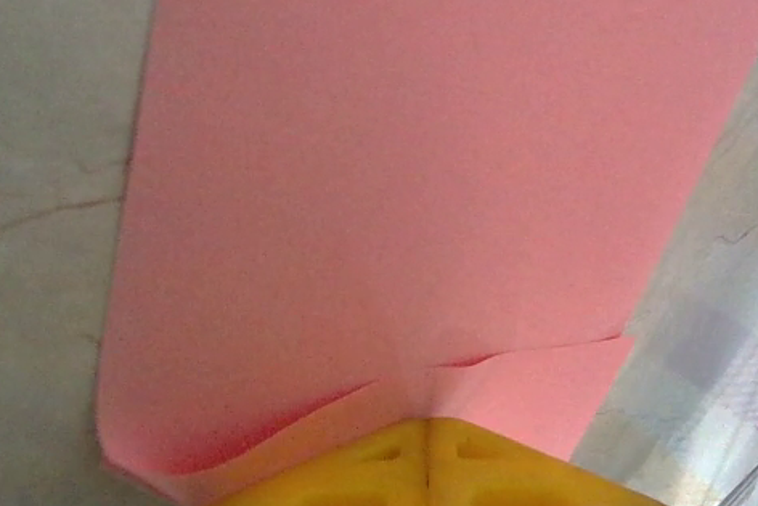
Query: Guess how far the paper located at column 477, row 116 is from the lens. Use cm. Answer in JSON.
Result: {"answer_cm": 6.8}
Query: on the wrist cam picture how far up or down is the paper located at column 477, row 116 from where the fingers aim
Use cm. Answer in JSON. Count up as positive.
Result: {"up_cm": 5.2}
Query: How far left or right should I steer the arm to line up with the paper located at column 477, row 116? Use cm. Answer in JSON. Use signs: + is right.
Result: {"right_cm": 0.5}
